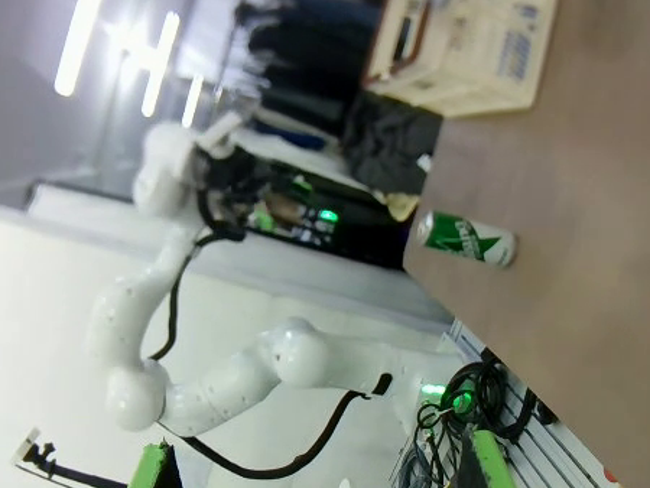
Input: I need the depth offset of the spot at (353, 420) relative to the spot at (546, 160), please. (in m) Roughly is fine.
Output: 1.0 m more distance.
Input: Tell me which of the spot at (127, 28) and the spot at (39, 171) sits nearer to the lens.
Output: the spot at (39, 171)
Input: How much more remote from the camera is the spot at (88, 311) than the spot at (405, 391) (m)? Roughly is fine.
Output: That's about 0.6 m.
